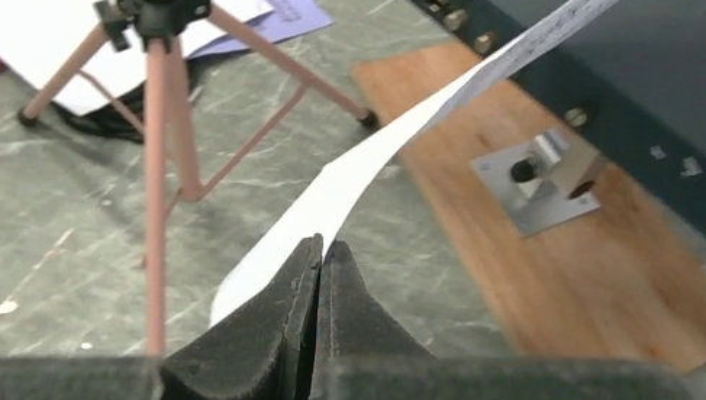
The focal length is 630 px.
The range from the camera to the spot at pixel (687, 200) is 31.2 cm.
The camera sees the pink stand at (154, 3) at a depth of 38.2 cm.
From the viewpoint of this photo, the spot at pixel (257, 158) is 65.1 cm away.
